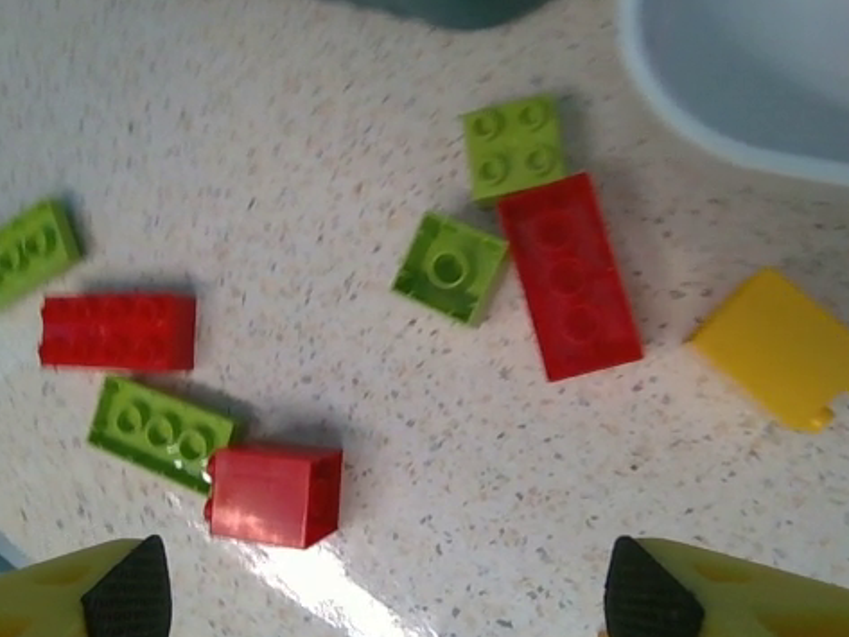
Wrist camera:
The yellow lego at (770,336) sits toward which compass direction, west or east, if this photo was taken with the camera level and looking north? east
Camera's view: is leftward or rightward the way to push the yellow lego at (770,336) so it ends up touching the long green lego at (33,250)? leftward
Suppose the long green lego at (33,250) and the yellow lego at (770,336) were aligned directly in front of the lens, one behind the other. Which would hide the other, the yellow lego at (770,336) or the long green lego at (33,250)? the yellow lego
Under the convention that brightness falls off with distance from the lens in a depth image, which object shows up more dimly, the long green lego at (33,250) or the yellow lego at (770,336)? the long green lego
